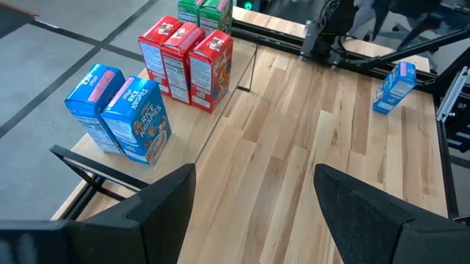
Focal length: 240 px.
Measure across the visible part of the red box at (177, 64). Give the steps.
True size ~ 13.1 cm
Edge pixels: (171, 96), (187, 23)
Size in the image = sqrt((187 - 171)**2 + (96 - 23)**2) = 75 px
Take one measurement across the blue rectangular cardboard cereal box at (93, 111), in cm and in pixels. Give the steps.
True size ~ 10.8 cm
Edge pixels: (93, 139), (95, 65)
Size in the image = sqrt((95 - 93)**2 + (139 - 65)**2) = 74 px
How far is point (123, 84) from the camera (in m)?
0.339
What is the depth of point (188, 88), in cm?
41.4
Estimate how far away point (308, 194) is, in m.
0.526
